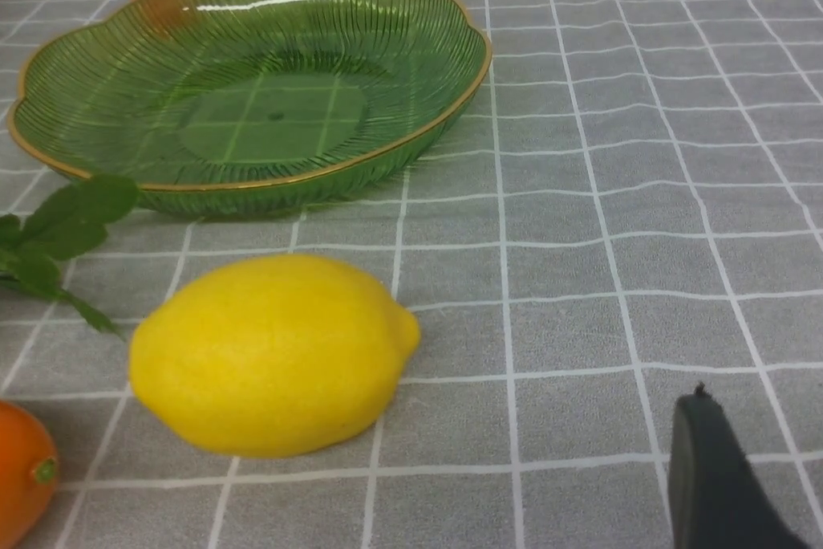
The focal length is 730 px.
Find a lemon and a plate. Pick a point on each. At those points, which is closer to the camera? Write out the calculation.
Lemon: pixel (273, 355), depth ≈ 21.6 cm
Plate: pixel (249, 107), depth ≈ 42.6 cm
Comparison: 21.6 < 42.6
Answer: lemon
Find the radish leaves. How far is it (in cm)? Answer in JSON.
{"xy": [47, 236], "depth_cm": 30.3}
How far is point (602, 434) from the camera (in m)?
0.251
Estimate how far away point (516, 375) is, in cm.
27.2
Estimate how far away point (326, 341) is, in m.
0.221
